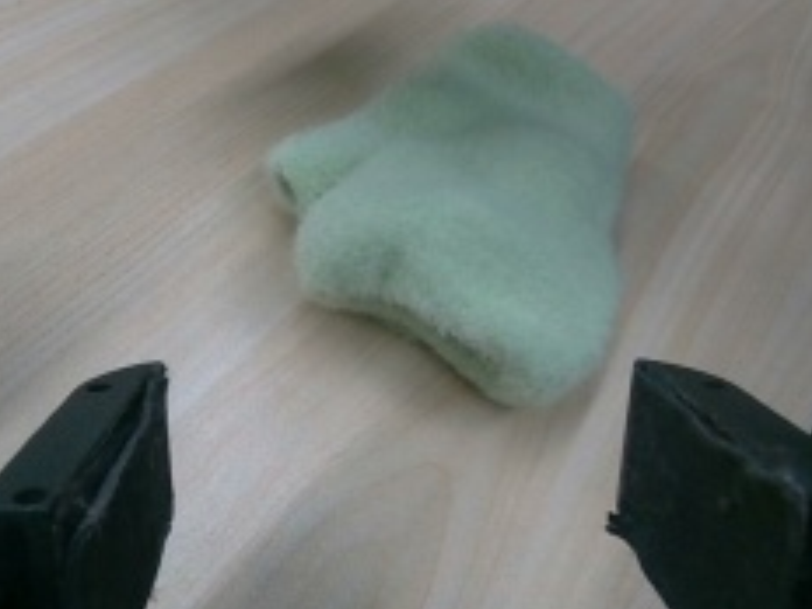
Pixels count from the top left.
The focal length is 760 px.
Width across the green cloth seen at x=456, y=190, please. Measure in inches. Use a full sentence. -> Measured across, the green cloth seen at x=456, y=190 comes to 3.0 inches.
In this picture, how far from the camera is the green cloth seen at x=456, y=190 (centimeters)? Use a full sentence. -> Relative to the camera, the green cloth seen at x=456, y=190 sits at a depth of 17.1 centimeters.
